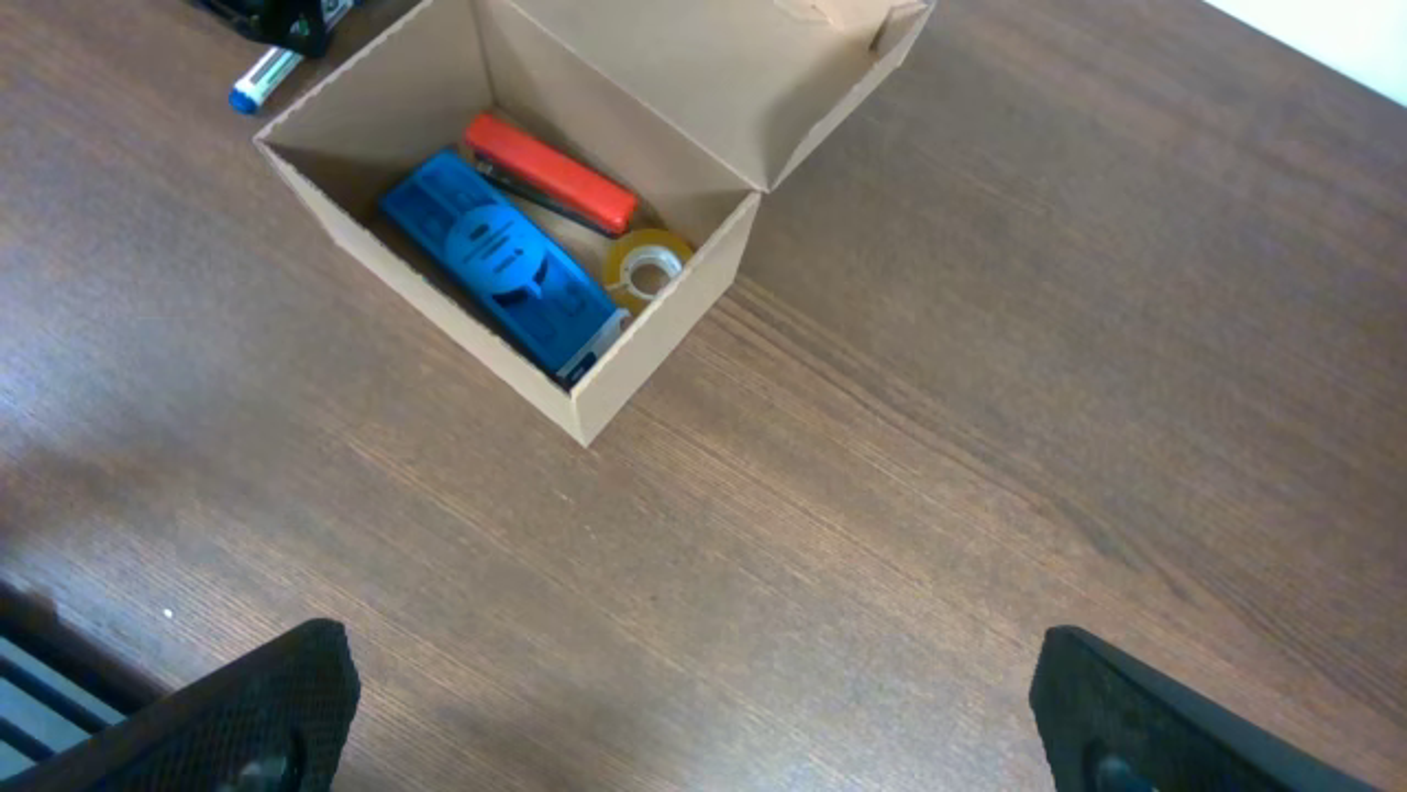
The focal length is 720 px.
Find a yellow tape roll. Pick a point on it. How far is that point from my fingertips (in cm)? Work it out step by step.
Where the fingertips would meet: pixel (695, 656), depth ≈ 9.5 cm
Yellow tape roll: pixel (647, 256), depth ≈ 41.6 cm
Ahead = object depth - fingertip depth = 41.6 - 9.5 = 32.1 cm
Right of the fingertips ≈ -2.9 cm
Down from the fingertips ≈ -11.5 cm
Distance = sqrt(ahead^2 + right^2 + down^2) = sqrt(32.1^2 + (-2.9)^2 + (-11.5)^2) = 34.2 cm
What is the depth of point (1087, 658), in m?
0.08
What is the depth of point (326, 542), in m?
0.37
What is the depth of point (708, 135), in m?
0.34
